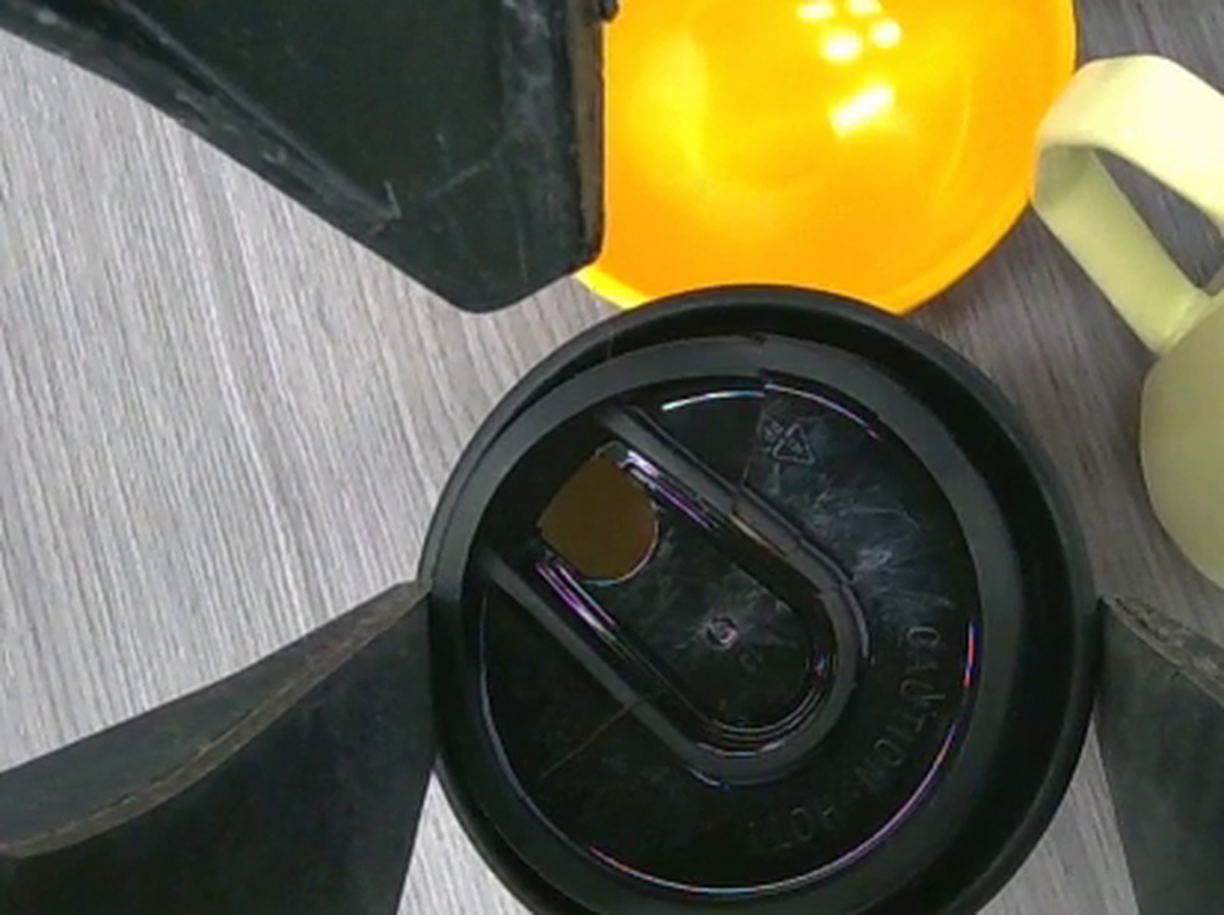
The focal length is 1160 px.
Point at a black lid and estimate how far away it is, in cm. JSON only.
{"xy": [757, 567], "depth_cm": 13.9}
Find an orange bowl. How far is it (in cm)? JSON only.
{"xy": [834, 84], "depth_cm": 24.5}
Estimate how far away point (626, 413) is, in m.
0.14
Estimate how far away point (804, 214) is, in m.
0.24
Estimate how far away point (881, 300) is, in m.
0.21
